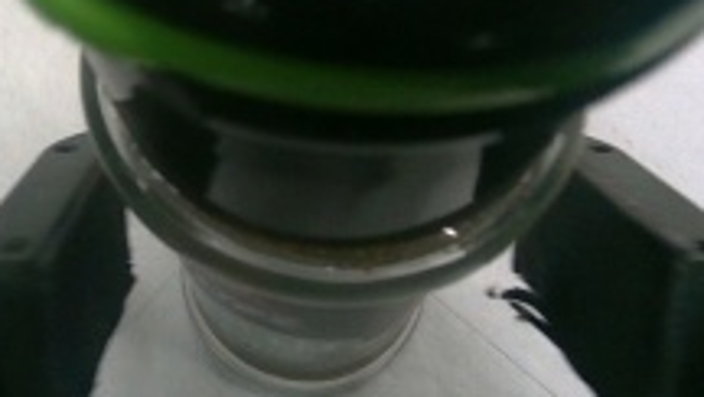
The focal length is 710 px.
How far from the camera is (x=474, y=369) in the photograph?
13.0cm

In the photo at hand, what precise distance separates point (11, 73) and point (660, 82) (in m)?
0.137

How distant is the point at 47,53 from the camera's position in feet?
0.473

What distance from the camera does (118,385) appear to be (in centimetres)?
12.2

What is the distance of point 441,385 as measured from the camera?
12.8 centimetres

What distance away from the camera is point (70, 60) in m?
0.144

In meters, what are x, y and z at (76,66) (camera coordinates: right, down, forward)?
(-0.059, -0.028, 0.143)

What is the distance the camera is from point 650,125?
152 millimetres

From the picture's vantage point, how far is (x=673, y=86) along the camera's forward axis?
0.156 meters

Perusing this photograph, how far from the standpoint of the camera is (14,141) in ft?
0.447

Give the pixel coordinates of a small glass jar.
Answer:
(337, 187)

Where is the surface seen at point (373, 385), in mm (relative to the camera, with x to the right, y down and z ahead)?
(3, 32, 127)

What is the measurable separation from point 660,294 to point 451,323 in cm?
6.3
